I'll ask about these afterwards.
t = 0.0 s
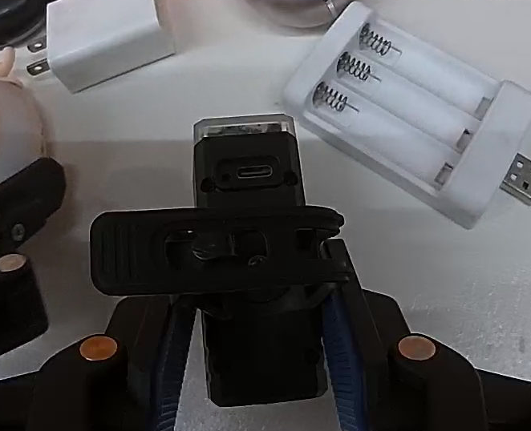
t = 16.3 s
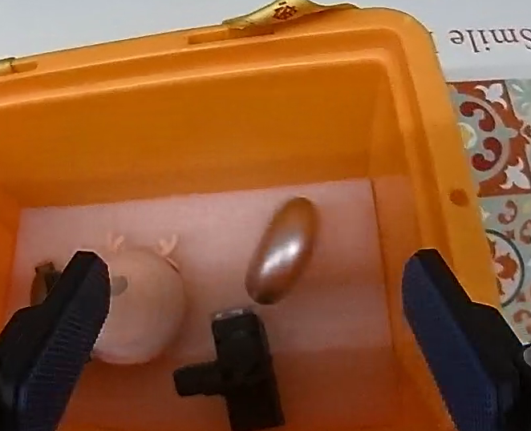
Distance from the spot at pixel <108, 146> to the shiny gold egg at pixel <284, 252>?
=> 11.5 cm
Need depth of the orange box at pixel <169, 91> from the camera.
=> 23.0 cm
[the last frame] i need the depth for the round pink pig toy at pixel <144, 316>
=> 26.9 cm
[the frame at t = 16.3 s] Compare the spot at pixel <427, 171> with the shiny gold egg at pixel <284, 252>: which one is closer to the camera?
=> the spot at pixel <427, 171>
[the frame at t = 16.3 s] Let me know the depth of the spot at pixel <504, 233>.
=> 30.5 cm
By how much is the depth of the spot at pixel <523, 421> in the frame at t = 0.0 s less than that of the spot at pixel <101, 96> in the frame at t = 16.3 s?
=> 16.2 cm
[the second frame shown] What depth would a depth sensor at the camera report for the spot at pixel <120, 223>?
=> 33.1 cm
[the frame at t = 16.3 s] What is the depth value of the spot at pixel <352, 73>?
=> 22.2 cm
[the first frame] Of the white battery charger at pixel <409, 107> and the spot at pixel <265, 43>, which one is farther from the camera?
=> the spot at pixel <265, 43>
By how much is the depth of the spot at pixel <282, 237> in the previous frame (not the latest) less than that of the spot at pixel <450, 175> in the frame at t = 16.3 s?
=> 7.5 cm
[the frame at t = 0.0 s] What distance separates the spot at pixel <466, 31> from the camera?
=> 16.6 cm
